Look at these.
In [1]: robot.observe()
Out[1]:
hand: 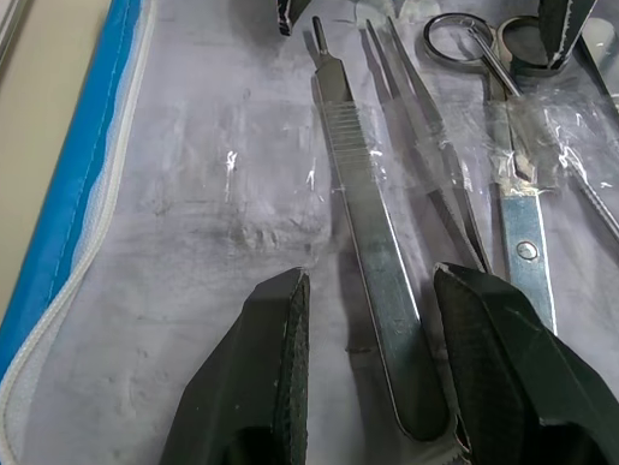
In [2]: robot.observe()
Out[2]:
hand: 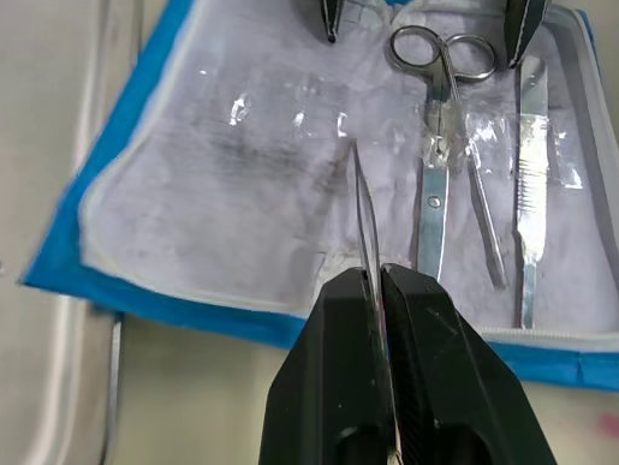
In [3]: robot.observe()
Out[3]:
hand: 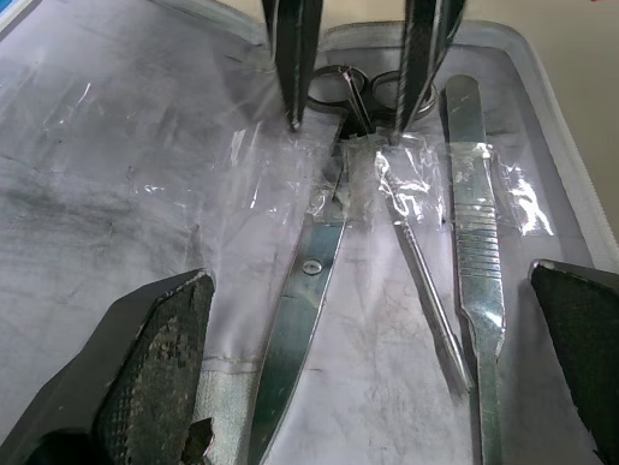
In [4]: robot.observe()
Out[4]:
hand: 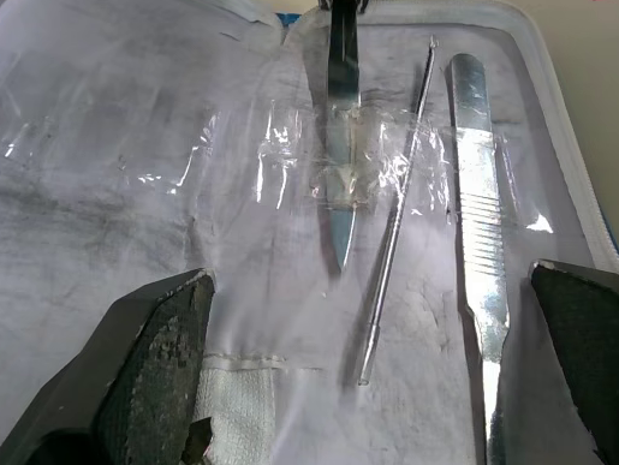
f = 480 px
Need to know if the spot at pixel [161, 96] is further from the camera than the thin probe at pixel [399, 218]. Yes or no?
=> yes
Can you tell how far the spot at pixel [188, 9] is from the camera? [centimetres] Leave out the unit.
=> 15.3
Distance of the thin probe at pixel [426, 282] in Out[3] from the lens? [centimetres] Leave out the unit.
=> 10.0
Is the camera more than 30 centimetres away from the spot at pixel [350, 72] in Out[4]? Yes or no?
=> no
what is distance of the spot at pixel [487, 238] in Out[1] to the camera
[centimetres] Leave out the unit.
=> 10.5
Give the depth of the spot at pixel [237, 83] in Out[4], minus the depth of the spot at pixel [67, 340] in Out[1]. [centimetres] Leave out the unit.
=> 4.6
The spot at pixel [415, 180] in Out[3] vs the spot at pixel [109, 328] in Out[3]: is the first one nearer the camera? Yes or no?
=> no
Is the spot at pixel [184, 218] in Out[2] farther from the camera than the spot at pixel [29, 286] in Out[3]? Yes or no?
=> yes
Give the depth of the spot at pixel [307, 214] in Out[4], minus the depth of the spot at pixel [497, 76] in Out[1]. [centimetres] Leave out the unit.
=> -2.2
